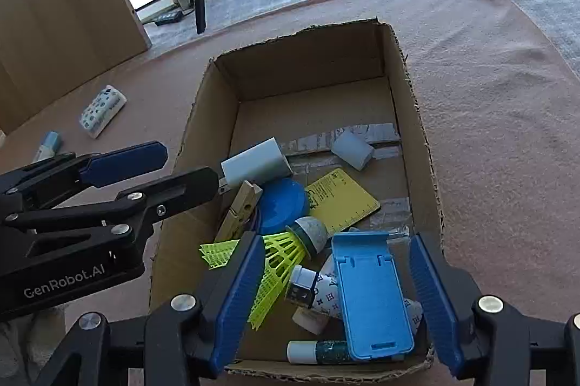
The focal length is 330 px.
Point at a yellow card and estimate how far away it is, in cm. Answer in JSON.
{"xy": [342, 200], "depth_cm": 24.5}
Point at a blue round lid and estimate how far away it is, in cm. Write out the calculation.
Pixel: (283, 205)
Edge pixels: (258, 214), (306, 194)
Size in the image = √((306 − 258)² + (214 − 194)²) = 52 px
Real size ≈ 3.8 cm
Depth = focal length × real size ÷ size in the image = 330 × 3.8 ÷ 52 = 24.1 cm
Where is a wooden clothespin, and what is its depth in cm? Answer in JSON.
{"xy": [240, 210], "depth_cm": 23.6}
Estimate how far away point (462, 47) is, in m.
0.319
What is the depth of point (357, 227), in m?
0.232
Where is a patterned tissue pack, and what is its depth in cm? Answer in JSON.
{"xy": [103, 109], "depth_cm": 37.8}
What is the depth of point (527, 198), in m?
0.216
